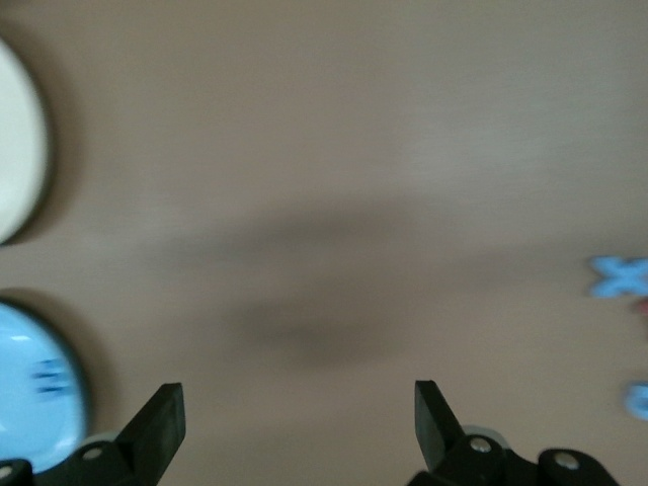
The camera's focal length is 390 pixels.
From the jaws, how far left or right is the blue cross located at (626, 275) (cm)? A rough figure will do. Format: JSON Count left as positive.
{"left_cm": -21}
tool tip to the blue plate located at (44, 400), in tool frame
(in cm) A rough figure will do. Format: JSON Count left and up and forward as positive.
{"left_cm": 25, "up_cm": -11, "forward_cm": 19}
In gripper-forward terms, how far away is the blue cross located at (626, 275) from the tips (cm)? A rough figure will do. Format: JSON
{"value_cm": 10}
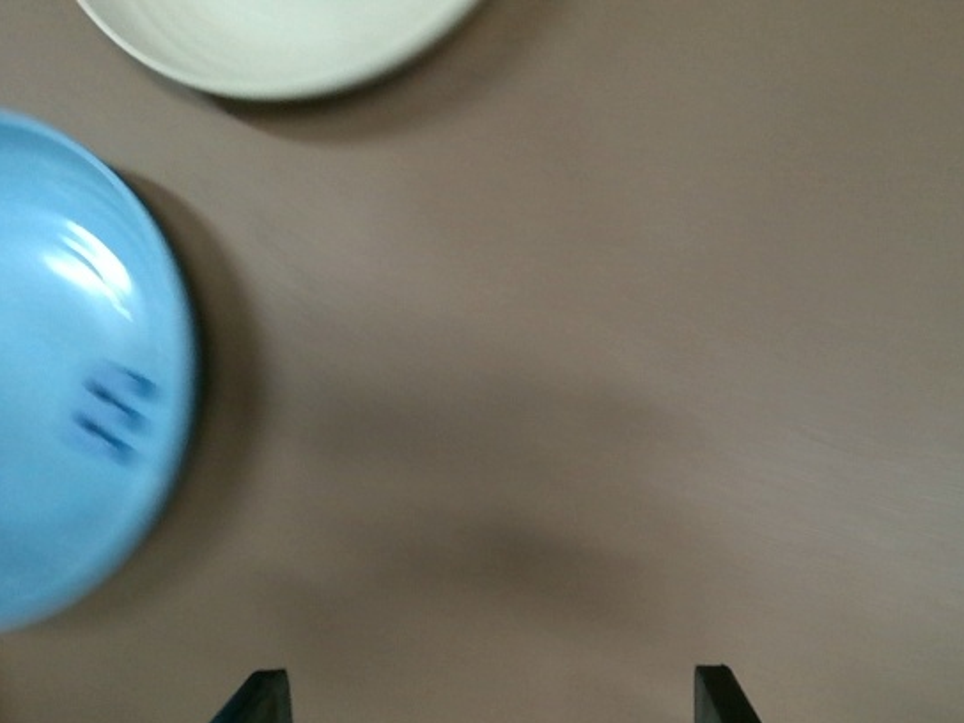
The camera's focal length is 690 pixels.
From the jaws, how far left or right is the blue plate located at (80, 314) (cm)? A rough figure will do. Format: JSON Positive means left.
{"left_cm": 17}
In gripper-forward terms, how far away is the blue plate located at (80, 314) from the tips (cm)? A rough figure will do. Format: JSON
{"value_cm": 13}
